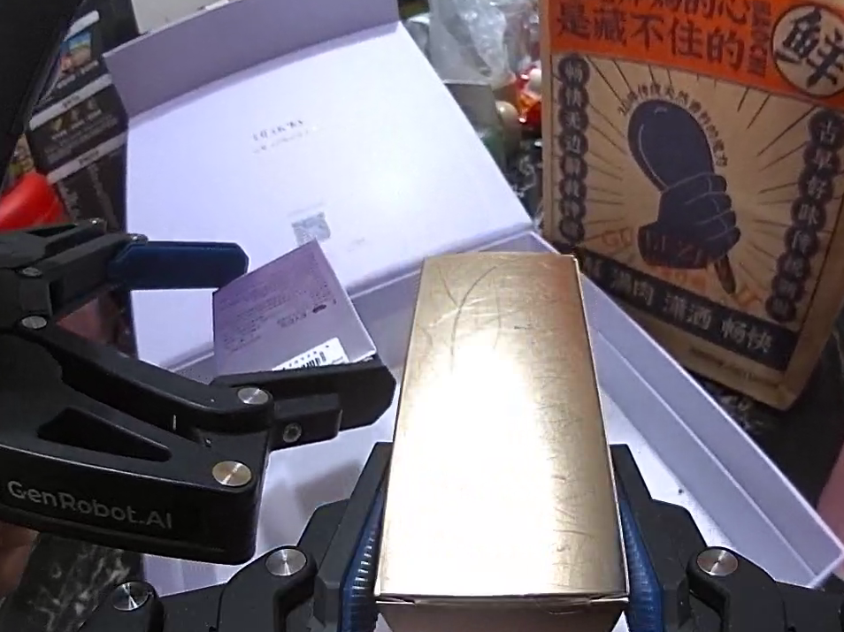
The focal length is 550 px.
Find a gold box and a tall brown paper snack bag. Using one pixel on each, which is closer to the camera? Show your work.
Gold box: pixel (501, 536), depth ≈ 8.7 cm
Tall brown paper snack bag: pixel (726, 34), depth ≈ 16.9 cm
Comparison: 8.7 < 16.9
Answer: gold box
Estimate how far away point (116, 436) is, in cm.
7.9
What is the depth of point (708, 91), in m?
0.189
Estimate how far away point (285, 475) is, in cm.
24.8
